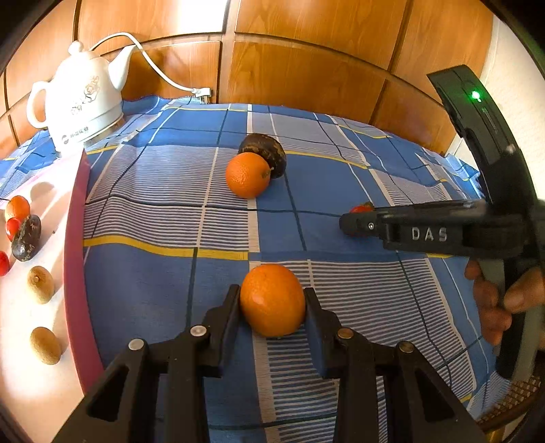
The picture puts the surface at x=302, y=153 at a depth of 0.253 m.
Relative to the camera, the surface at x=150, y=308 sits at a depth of 0.102 m.
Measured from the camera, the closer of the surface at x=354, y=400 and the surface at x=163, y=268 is the surface at x=354, y=400.
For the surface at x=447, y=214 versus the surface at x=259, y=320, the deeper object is the surface at x=259, y=320.
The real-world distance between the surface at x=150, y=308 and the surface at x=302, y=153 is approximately 0.239 m.
